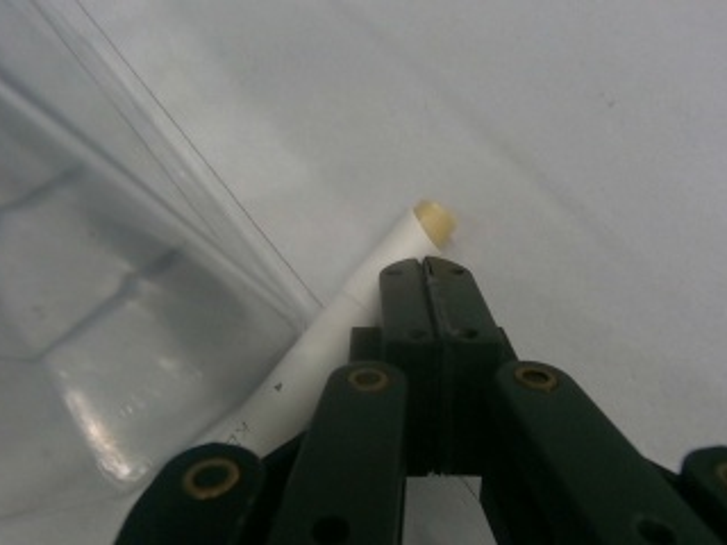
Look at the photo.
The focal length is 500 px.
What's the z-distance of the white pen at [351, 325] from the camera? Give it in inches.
3.7 inches.
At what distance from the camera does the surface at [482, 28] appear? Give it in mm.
135 millimeters.
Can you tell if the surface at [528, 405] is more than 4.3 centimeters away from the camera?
Yes.
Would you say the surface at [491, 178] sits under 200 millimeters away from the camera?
Yes.
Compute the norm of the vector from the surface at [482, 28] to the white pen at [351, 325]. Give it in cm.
9.5 centimeters.
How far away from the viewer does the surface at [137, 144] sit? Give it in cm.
14.0 centimeters.
